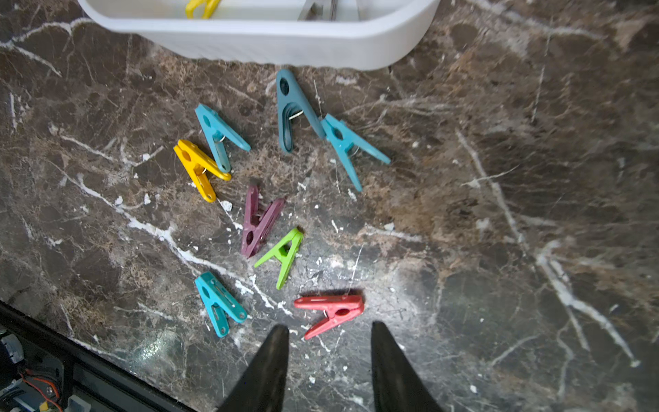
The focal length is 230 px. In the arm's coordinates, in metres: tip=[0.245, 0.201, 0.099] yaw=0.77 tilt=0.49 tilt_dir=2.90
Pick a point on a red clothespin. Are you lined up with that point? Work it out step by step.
Red clothespin: pixel (333, 311)
Going straight down, the gripper lands at: (360, 267)
Error right in the picture: about -0.019 m
Error up in the picture: about -0.031 m
Picture right, in the arm's axes = (cos(yaw), sin(yaw)) = (cos(0.77), sin(0.77)) = (0.718, 0.696)
Picture up, in the arm's axes = (-sin(yaw), cos(yaw)) = (-0.696, 0.718)
Move = error right * picture right + error up * picture up = -0.019 * (0.718, 0.696) + (-0.031) * (-0.696, 0.718) = (0.008, -0.035) m
New position = tip + move = (0.245, 0.201) + (0.008, -0.035) = (0.253, 0.166) m
Distance to move = sqrt(0.008^2 + (-0.035)^2) = 0.036 m
Lined up (within 0.02 m)? 0.036 >= 0.02, so no
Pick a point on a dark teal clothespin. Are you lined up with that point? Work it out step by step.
Dark teal clothespin: pixel (290, 110)
Going straight down, the gripper lands at: (360, 267)
Error right in the picture: about -0.055 m
Error up in the picture: about 0.113 m
Picture right, in the arm's axes = (cos(yaw), sin(yaw)) = (cos(0.77), sin(0.77)) = (0.718, 0.696)
Picture up, in the arm's axes = (-sin(yaw), cos(yaw)) = (-0.696, 0.718)
Move = error right * picture right + error up * picture up = -0.055 * (0.718, 0.696) + 0.113 * (-0.696, 0.718) = (-0.118, 0.043) m
New position = tip + move = (0.245, 0.201) + (-0.118, 0.043) = (0.127, 0.244) m
Distance to move = sqrt((-0.118)^2 + 0.043^2) = 0.126 m
Lined up (within 0.02 m)? 0.126 >= 0.02, so no
